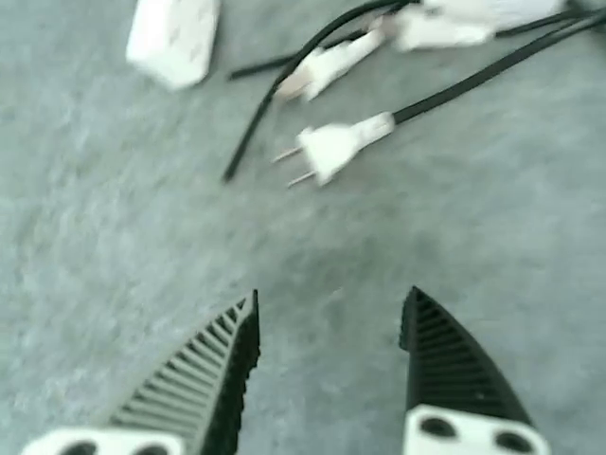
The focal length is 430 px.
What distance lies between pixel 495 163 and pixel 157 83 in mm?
135

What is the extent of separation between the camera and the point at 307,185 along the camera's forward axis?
16.6 cm

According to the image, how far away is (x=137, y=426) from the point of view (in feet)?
0.253

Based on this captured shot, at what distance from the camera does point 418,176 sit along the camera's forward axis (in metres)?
0.164

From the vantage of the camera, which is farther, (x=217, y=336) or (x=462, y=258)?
(x=462, y=258)

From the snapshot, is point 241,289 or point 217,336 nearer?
point 217,336

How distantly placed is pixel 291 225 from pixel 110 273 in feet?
0.237

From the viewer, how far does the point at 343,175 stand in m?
0.165

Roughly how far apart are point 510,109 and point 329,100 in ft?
0.225

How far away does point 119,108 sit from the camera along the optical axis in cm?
17.2

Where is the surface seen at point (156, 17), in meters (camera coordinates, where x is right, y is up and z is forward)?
(-0.050, 0.075, 0.158)

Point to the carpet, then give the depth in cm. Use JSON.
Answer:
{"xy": [115, 266], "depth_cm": 16.6}

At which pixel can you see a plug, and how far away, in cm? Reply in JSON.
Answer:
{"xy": [333, 146], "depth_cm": 16.1}

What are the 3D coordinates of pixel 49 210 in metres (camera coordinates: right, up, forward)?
(-0.095, 0.005, 0.169)

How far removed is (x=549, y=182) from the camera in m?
0.164

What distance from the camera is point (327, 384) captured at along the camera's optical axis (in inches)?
6.35

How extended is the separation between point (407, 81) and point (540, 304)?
98 millimetres

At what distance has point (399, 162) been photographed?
0.165 m
